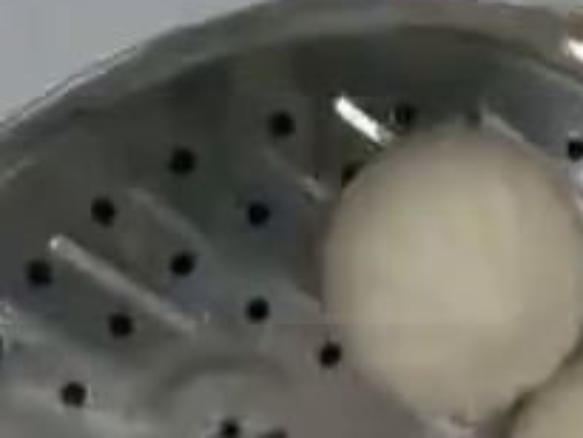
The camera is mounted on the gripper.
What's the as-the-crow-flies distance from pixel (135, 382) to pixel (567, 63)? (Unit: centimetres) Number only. 14.9
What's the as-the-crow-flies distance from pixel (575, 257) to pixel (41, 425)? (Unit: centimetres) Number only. 15.0
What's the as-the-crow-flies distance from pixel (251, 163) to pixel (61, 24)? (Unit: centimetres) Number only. 17.0
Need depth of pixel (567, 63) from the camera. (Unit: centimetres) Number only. 25.6
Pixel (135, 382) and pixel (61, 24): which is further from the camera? pixel (61, 24)
